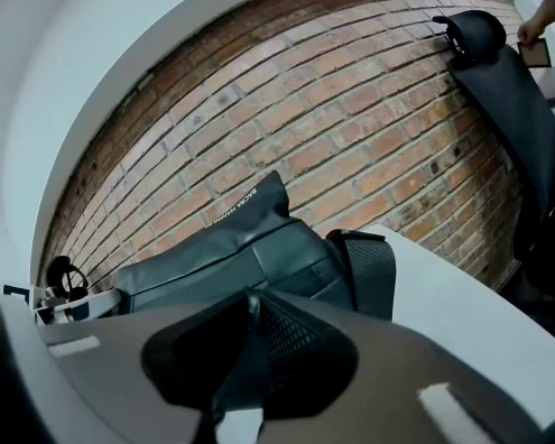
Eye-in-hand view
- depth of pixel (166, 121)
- Roughly 36 cm
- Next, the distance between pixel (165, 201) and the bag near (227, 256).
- Roughly 38 cm
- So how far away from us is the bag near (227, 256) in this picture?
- Roughly 15 cm
